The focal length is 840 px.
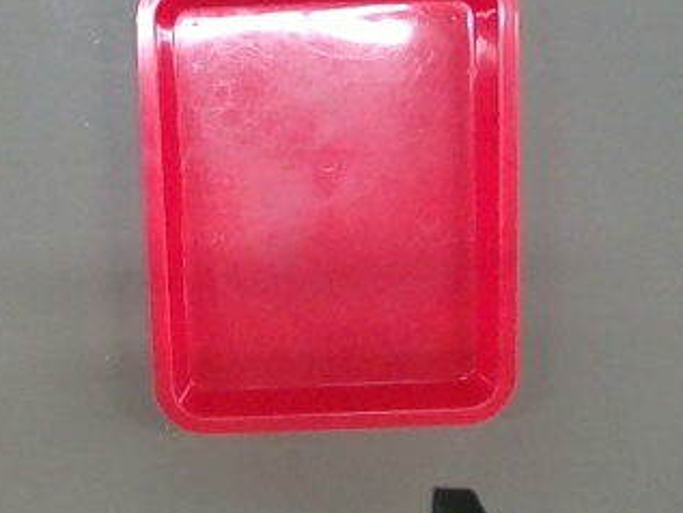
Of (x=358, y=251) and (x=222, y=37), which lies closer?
(x=222, y=37)

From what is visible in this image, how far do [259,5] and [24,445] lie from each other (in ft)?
1.24

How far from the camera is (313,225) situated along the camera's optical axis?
62.1cm

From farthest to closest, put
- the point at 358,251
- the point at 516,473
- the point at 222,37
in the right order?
the point at 516,473, the point at 358,251, the point at 222,37

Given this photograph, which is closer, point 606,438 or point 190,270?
point 190,270

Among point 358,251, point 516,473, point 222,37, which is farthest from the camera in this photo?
point 516,473

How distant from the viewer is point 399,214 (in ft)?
2.06

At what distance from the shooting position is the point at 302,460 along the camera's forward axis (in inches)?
25.79

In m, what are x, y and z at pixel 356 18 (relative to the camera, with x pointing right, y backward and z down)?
(0.010, -0.596, -0.172)

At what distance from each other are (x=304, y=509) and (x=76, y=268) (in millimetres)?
257

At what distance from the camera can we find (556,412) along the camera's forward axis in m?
0.67

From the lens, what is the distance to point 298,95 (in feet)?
1.98

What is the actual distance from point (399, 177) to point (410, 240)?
48 millimetres

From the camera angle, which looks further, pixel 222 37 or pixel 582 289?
pixel 582 289

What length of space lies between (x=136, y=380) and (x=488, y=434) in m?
0.27

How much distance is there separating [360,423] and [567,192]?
0.752 feet

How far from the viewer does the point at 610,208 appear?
644 millimetres

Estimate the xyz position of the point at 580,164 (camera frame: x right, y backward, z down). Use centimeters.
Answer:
(17.5, -63.5, -6.9)

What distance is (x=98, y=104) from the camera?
588 millimetres

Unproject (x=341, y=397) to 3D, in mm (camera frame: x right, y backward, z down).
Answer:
(-2, -636, 105)

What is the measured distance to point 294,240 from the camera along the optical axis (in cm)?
62.2

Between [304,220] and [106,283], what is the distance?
15.6 centimetres

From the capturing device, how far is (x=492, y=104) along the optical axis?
0.60m
